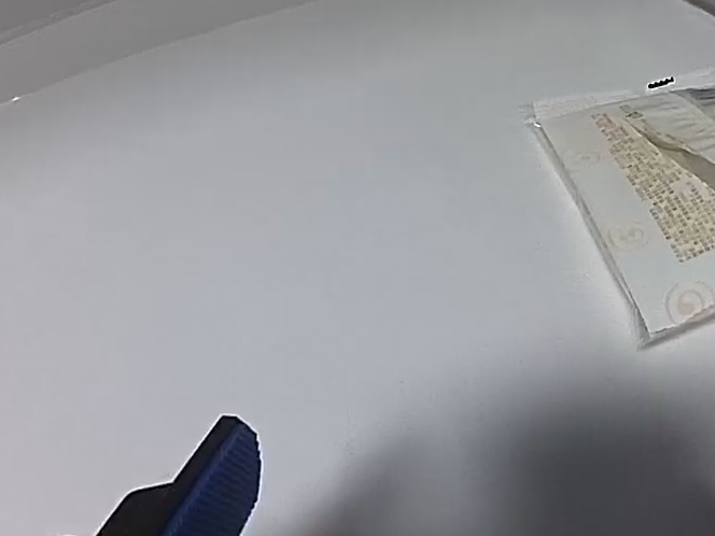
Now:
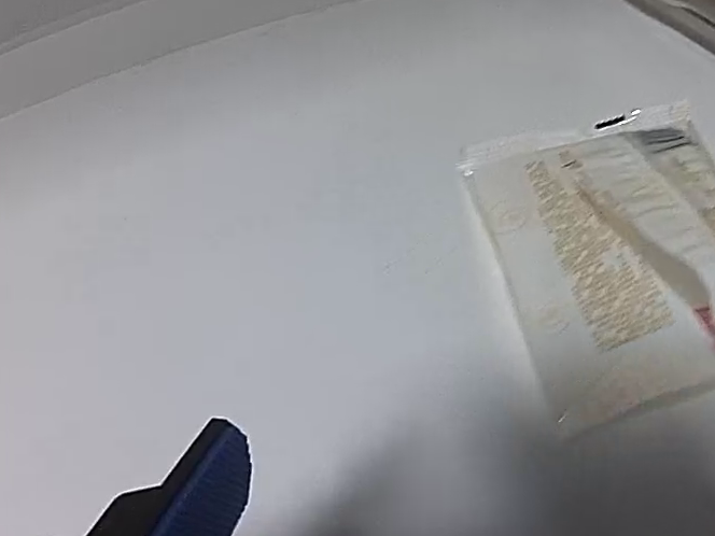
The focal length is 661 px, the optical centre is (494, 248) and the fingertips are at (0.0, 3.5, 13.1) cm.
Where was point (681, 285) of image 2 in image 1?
out of view
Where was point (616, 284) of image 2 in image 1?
[687, 206]
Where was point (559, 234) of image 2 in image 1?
[630, 169]
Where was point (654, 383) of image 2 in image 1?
out of view
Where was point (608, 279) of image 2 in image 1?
[681, 202]
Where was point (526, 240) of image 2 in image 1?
[599, 174]
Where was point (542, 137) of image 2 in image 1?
[598, 95]
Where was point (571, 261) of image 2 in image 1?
[645, 189]
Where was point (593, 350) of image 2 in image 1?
[673, 260]
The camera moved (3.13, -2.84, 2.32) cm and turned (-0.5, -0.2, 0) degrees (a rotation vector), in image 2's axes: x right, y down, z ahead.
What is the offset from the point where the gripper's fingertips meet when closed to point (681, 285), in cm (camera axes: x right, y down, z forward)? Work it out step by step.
In image 1: out of view, so can't triangulate
Depth: about 19.6 cm
Right of the camera: about 5.7 cm
Down from the camera: about 1.1 cm
Offset = (right, down, depth) - fingertips = (5.7, 1.1, 19.6) - (0.0, 3.5, 13.1) = (5.7, -2.4, 6.5) cm
Between the fingers? no
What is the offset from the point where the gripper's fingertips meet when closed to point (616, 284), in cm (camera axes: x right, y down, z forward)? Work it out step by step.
In image 1: (687, 206)
Lens distortion: small
Without the rotation = (687, 206) rotated by (0.5, 0.2, 0) degrees = (690, 200)
Shift in y = 200 - 284 = -84 px
Pixels from centre = 200 - 248 = -48 px
Depth = (focal length * move down - pixels from centre * move ahead) / shift = (661 * (-2.84) - (-48) * 2.32) / (-84) = (-1877.24 - (-111.36)) / (-84) = -1765.88 / (-84) = 21.0 cm
Right of the camera = (x - centre x) * depth / focal length = (616 - 494) * 21.0 / 661 = 3.9 cm
Down from the camera = (y - centre y) * depth / focal length = (284 - 248) * 21.0 / 661 = 1.1 cm
Offset = (right, down, depth) - fingertips = (3.9, 1.1, 21.0) - (0.0, 3.5, 13.1) = (3.9, -2.4, 7.9) cm
Between the fingers? no
